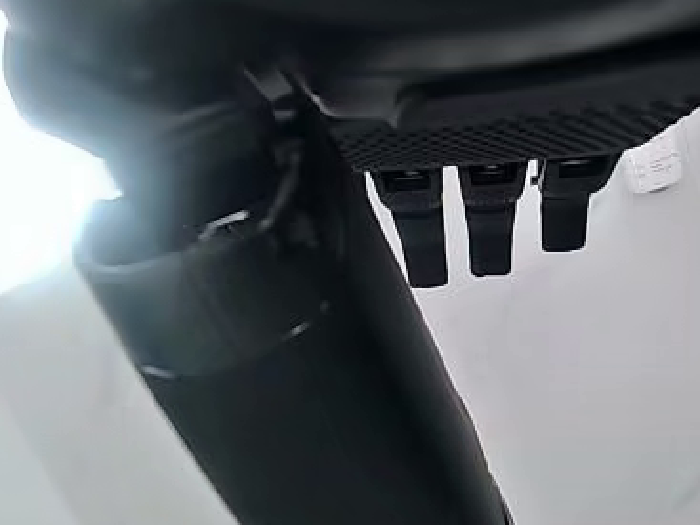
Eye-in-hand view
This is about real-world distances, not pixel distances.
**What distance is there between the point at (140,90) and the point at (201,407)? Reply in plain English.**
Straight-line distance, the point at (140,90) to the point at (201,407): 3.2 centimetres.

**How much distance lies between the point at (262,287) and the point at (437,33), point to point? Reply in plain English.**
The 3D distance between the point at (262,287) and the point at (437,33) comes to 2.9 centimetres.

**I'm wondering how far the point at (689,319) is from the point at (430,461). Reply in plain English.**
The distance separating the point at (430,461) and the point at (689,319) is roughly 86.4 centimetres.

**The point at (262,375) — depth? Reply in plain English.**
The range from the camera to the point at (262,375) is 6.1 centimetres.

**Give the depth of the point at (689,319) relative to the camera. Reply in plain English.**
The range from the camera to the point at (689,319) is 77.9 centimetres.

